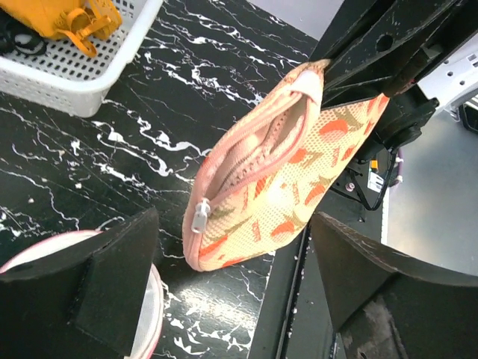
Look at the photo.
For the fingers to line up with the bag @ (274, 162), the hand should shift 19 millimeters to the right.
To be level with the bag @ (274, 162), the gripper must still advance 20 millimeters.
